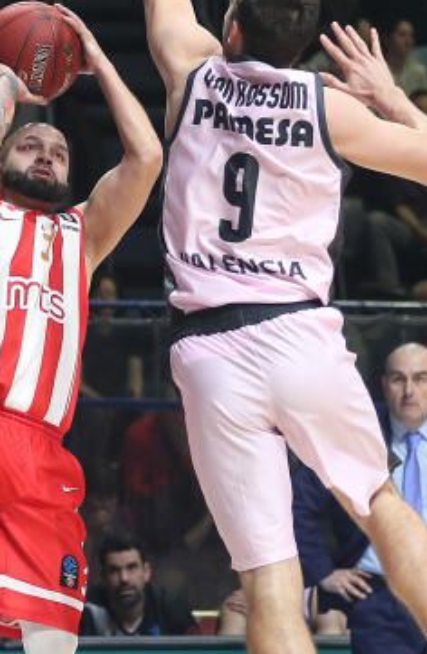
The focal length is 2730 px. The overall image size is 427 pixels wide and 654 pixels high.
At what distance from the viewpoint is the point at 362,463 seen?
8329mm

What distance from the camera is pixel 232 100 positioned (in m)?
8.38

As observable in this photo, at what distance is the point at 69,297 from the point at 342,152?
4.25ft

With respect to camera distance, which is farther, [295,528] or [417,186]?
[417,186]

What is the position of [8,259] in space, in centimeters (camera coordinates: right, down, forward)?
(-69, -23, 915)

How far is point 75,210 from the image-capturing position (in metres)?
9.49

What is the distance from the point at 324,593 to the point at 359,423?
352 cm

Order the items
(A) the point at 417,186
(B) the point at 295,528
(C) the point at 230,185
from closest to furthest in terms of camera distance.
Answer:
1. (C) the point at 230,185
2. (B) the point at 295,528
3. (A) the point at 417,186

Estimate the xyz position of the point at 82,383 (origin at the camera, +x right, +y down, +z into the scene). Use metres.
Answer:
(-0.64, 0.28, 13.30)

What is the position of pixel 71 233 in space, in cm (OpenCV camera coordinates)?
(-49, -32, 937)

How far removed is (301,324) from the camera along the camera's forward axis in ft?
27.4

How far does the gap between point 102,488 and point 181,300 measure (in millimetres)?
4769

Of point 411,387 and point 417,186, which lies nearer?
point 411,387

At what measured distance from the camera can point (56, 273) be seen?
365 inches

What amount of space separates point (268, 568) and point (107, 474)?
4.97m

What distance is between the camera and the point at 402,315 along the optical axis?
13.5 metres

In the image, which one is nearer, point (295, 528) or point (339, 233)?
point (339, 233)

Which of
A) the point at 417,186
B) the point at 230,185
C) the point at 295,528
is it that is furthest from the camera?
the point at 417,186

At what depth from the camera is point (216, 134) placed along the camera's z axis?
8385 millimetres

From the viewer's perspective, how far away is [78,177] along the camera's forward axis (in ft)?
56.7

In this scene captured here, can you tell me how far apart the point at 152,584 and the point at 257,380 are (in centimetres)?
484

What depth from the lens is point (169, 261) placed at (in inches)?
333

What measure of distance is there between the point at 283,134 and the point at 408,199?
9422 mm
